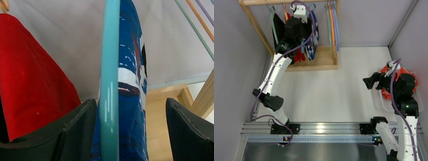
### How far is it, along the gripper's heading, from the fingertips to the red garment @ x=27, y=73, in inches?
~2.6 in

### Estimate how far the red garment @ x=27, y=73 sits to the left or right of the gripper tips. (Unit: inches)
4.7 in to the left

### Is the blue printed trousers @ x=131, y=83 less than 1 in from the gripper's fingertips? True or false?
false

